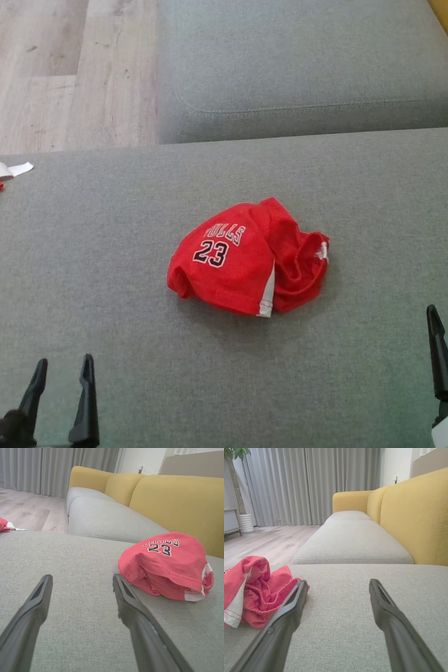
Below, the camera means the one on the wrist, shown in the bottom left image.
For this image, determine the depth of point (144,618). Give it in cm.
7.4 cm.
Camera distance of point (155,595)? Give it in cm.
27.5 cm.
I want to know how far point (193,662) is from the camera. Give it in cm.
19.8 cm.
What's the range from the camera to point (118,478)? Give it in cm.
214.6 cm.
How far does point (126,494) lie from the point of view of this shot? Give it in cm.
179.5 cm.
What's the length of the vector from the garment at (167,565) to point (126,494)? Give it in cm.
172.6 cm.
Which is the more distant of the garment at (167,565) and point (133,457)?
Point (133,457).
